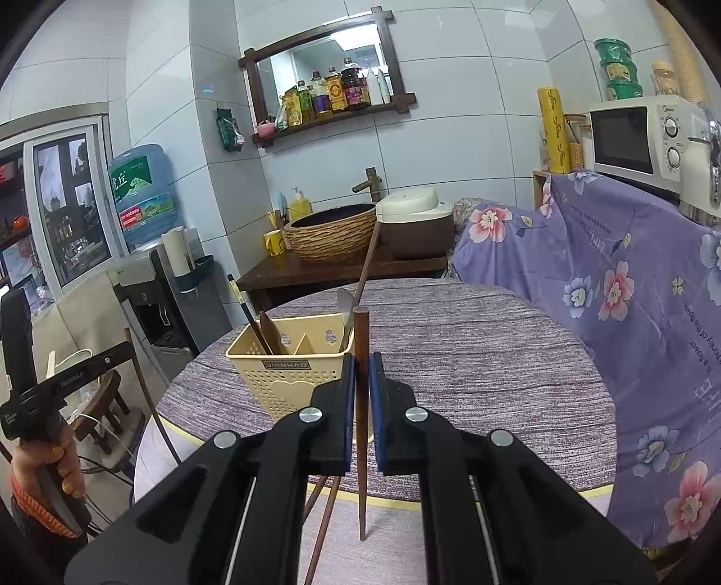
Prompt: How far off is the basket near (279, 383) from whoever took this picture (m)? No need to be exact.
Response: 0.27 metres.

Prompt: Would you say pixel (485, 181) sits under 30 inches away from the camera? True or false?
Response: False.

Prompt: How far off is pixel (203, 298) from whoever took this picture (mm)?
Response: 1027 millimetres.

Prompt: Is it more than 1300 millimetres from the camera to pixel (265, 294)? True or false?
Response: False.

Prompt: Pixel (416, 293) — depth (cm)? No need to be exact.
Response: 62 centimetres.

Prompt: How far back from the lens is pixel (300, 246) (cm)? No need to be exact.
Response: 94 centimetres.

